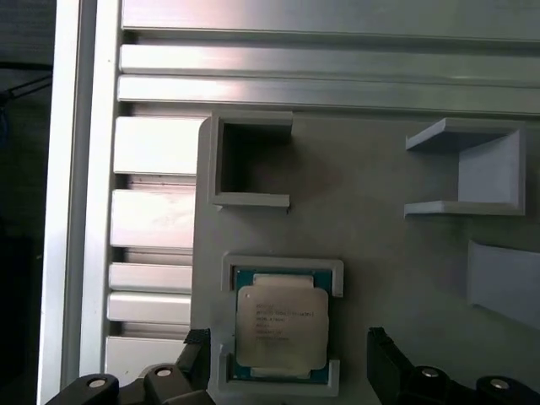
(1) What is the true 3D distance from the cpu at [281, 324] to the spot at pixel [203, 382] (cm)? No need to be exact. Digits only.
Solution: 4
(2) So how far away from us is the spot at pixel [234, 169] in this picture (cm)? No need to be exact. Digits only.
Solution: 16
